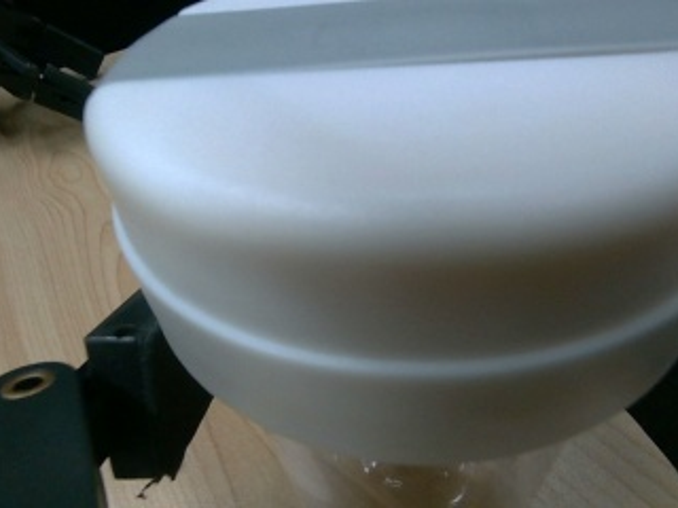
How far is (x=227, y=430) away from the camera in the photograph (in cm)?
14.5

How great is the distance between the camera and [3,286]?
0.207 meters

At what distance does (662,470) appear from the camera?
12.1 cm

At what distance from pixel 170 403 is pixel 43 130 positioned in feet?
1.053

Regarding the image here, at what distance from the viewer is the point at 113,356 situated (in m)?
0.068

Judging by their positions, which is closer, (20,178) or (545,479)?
(545,479)

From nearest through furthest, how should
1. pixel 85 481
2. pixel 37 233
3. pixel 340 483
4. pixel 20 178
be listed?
1. pixel 85 481
2. pixel 340 483
3. pixel 37 233
4. pixel 20 178

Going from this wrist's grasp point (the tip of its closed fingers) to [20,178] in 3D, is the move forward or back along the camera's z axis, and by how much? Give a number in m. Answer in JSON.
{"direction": "forward", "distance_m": 0.163}

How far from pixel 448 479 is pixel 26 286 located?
0.634 feet

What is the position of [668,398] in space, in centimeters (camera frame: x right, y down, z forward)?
(5.3, 2.4, 7.2)

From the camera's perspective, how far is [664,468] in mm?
121

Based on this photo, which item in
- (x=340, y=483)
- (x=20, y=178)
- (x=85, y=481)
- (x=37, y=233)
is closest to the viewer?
(x=85, y=481)

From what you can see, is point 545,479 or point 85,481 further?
point 545,479

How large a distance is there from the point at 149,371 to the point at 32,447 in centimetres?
1.7

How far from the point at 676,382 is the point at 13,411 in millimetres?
95

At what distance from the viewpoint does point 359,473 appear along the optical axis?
116mm

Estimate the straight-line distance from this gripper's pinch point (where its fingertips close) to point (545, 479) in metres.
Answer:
0.070

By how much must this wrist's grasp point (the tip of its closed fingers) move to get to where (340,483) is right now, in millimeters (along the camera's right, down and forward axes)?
(-13, 50, 4)

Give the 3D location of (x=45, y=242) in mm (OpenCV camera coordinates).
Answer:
(-142, -6, 228)

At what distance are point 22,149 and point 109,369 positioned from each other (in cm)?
30.1

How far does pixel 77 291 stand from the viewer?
7.86 inches

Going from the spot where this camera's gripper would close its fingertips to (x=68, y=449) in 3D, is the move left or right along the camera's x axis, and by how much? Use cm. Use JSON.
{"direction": "left", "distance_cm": 4.5}

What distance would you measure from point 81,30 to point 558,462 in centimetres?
47.4

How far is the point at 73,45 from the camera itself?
0.355 m

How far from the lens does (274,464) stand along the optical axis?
13.6 centimetres

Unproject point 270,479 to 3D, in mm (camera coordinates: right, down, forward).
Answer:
(-20, 65, 133)
